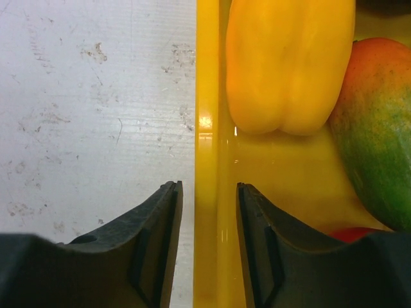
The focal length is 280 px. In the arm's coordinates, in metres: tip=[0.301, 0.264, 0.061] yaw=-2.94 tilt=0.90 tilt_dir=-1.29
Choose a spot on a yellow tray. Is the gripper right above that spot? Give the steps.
Yellow tray: at (206, 96)
Going straight down, the gripper lands at: (208, 187)
Offset right in the picture ≈ 0.000 m
Offset up in the picture ≈ 0.047 m
Picture right, in the arm's axes = (cos(yaw), sin(yaw)) = (cos(-2.94), sin(-2.94)) = (-0.980, -0.200)
Picture up, in the arm's axes = (-sin(yaw), cos(yaw)) = (0.200, -0.980)
Move = offset right * picture right + offset up * picture up = 0.000 * (-0.980, -0.200) + 0.047 * (0.200, -0.980) = (0.009, -0.046) m
Goal = tip + move = (0.301, 0.264) + (0.009, -0.046) = (0.310, 0.218) m
Distance to move = sqrt(0.009^2 + (-0.046)^2) = 0.047 m
Lined up (within 0.02 m)? 0.047 >= 0.02, so no
